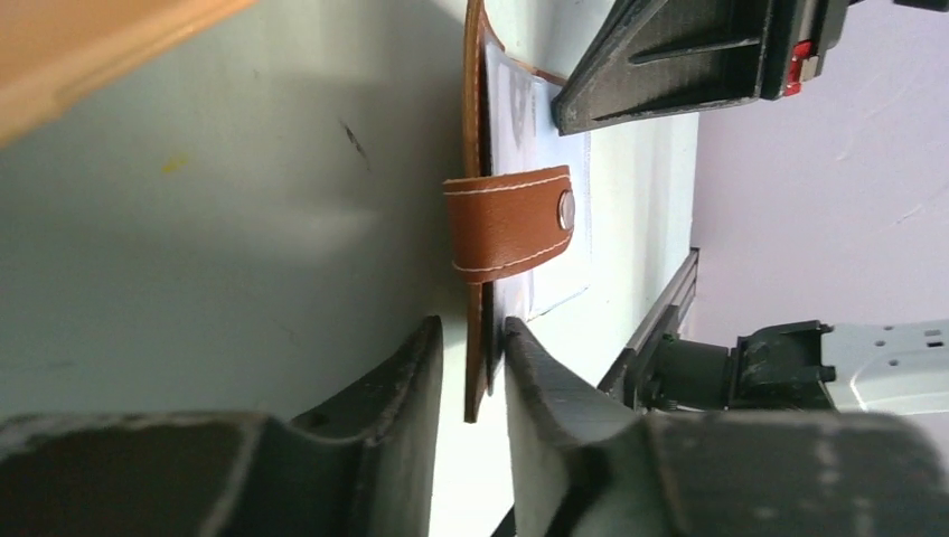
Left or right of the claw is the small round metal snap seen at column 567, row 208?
right
